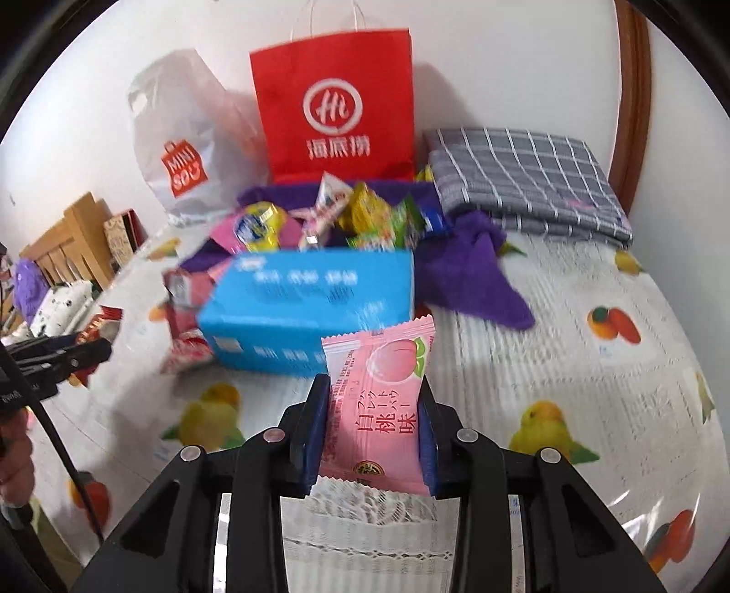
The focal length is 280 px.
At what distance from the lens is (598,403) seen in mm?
163

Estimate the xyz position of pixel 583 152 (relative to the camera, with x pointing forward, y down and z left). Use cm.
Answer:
(35.6, -30.1, -40.5)

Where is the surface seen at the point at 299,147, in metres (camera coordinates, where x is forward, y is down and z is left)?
(0.367, -0.249, 0.109)

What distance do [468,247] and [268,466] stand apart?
0.927ft

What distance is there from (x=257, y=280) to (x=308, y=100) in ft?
0.97

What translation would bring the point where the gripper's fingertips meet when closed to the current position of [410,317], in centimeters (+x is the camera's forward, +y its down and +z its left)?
(4.3, -3.2, -2.3)

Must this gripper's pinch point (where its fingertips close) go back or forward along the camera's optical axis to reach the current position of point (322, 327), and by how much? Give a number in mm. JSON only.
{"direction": "forward", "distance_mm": 38}

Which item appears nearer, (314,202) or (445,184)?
(445,184)

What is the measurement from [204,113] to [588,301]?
0.57 m

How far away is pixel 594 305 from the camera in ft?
0.78

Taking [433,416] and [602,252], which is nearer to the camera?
[433,416]

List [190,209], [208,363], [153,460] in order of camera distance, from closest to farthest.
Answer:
1. [153,460]
2. [208,363]
3. [190,209]

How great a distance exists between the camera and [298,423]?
0.08 m

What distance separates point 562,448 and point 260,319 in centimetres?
22.8

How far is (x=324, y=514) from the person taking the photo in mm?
134

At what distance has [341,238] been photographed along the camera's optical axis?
326 millimetres

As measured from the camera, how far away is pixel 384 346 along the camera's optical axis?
0.12 m

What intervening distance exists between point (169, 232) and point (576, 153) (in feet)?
2.60

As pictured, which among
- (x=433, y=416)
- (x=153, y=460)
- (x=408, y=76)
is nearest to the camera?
(x=433, y=416)

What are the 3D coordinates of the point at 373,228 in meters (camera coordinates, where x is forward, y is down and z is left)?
(0.289, -0.086, -0.003)

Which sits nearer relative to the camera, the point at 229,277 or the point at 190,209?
the point at 229,277

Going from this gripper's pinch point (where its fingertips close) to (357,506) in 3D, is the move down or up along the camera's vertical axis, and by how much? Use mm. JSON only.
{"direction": "down", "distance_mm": 80}

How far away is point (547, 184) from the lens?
0.34 meters

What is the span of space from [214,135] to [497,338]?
1.522ft

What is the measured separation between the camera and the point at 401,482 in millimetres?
83

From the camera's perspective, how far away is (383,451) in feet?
0.29

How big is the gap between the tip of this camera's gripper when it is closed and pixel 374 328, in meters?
0.04
